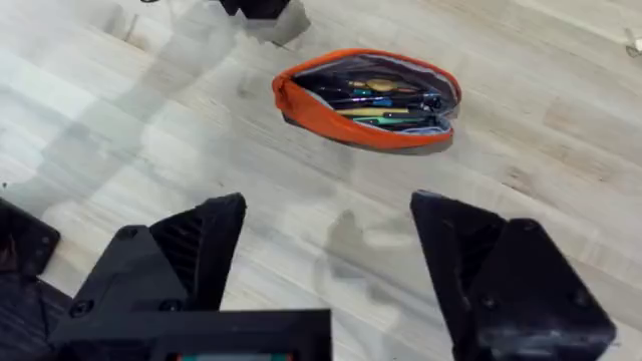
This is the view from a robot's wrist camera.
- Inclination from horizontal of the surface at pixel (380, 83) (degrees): 16
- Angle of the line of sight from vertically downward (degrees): 8
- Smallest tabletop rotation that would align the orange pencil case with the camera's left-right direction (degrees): 13
